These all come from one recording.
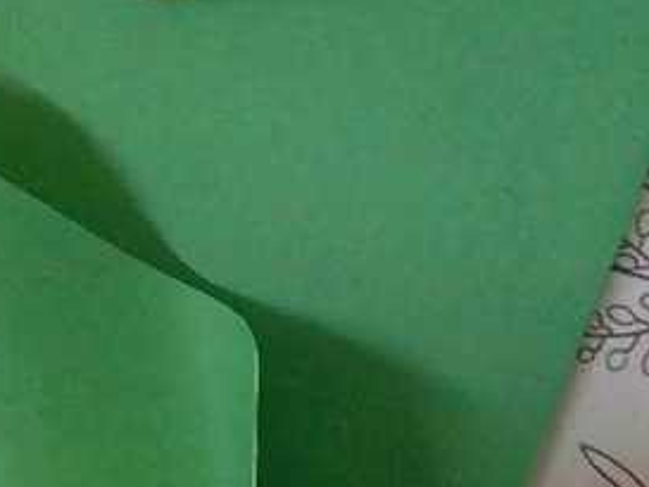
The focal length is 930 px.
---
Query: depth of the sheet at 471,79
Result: 101 mm
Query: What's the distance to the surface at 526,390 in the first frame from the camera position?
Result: 94 mm
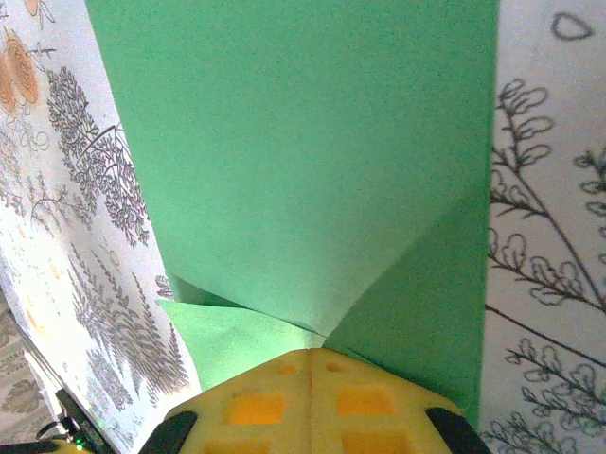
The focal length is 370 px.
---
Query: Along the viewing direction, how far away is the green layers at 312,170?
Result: 73 mm
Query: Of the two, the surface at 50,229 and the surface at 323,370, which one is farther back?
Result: the surface at 50,229
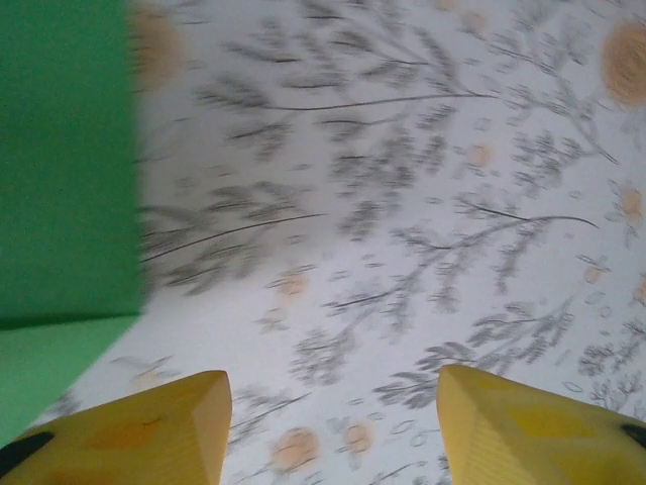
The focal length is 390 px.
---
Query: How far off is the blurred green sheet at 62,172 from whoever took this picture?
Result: 127 mm
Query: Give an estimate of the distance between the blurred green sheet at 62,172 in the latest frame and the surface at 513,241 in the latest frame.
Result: 182 mm
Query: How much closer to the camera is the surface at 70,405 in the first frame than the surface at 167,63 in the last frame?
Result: 25 mm
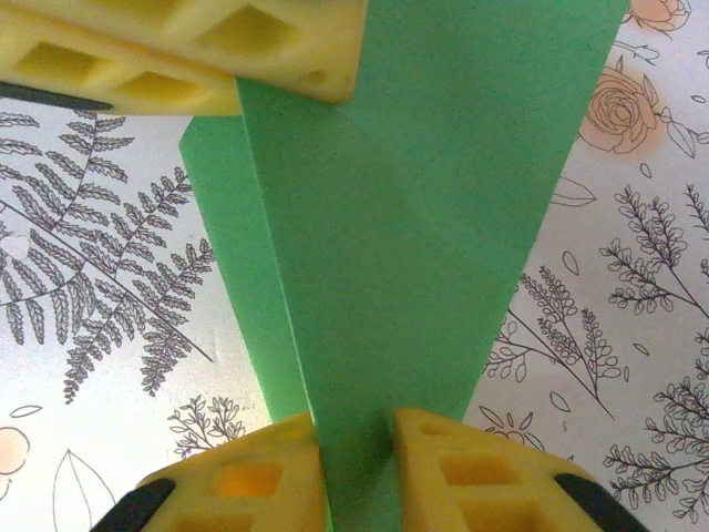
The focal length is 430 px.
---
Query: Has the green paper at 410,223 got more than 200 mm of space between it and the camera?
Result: no
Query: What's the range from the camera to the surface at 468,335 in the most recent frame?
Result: 108 mm
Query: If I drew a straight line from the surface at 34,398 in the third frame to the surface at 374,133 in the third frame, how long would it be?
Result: 151 mm
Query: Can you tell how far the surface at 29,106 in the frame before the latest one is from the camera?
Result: 123 mm
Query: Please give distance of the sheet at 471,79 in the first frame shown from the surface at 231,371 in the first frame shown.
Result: 41 mm
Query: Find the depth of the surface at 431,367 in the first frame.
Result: 97 mm
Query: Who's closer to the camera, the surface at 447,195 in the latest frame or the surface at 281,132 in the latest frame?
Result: the surface at 281,132 in the latest frame
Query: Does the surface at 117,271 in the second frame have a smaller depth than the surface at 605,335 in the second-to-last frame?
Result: yes
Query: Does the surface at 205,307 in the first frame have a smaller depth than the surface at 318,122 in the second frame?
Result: no
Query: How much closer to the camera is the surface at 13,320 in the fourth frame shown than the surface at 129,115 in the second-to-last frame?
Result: 26 mm
